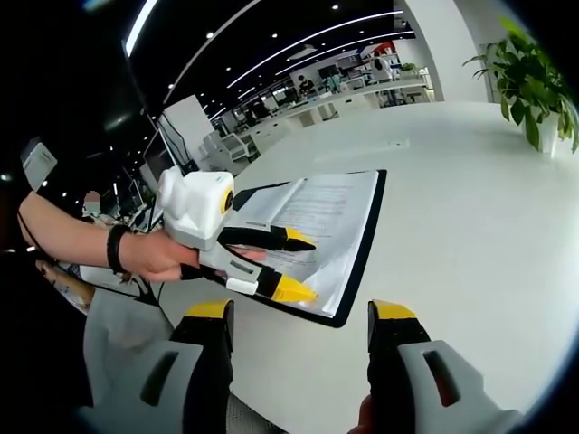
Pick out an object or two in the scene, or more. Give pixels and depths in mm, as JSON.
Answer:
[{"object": "folder", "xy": [362, 245], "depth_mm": 243}]

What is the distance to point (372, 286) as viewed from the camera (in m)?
0.19

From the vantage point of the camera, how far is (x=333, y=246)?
0.833 ft

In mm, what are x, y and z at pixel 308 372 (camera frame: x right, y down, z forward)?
(11, 151, 146)

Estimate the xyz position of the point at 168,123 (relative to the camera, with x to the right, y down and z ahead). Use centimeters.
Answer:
(-302.7, -231.2, 332.4)

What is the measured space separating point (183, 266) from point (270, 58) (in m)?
6.11

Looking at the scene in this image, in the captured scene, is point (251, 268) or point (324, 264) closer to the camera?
point (251, 268)

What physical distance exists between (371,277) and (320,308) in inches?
2.71

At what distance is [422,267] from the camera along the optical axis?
17.8 centimetres

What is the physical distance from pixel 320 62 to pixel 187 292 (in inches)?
242.72

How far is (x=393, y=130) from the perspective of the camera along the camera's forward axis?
51.5 cm

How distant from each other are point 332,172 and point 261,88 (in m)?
5.77

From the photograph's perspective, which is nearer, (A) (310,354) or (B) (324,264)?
(A) (310,354)

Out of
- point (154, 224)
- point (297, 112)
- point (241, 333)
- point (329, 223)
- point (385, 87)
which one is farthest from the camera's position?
point (297, 112)

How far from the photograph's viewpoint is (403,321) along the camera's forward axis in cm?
7.0

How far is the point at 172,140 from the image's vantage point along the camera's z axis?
3628 mm

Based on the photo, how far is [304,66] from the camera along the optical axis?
4299 millimetres

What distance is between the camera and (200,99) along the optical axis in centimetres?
415.2
